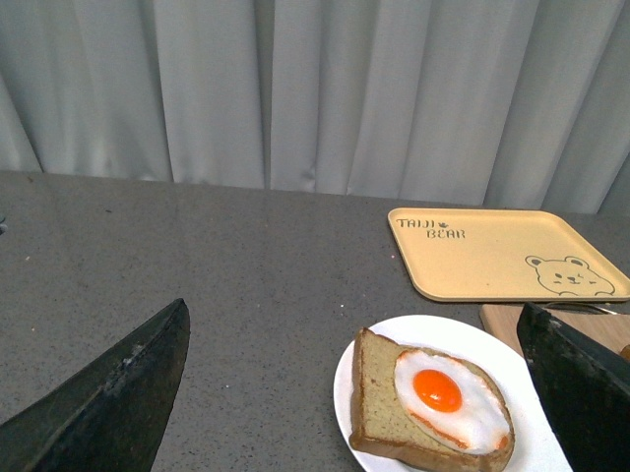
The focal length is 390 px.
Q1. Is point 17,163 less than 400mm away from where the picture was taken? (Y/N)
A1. N

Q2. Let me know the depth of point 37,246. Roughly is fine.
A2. 560mm

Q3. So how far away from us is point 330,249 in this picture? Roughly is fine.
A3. 593mm

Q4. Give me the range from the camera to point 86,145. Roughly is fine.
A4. 735mm

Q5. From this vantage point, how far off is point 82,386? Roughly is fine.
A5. 67mm

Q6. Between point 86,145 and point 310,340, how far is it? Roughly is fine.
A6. 598mm

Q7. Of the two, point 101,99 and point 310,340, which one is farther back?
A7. point 101,99

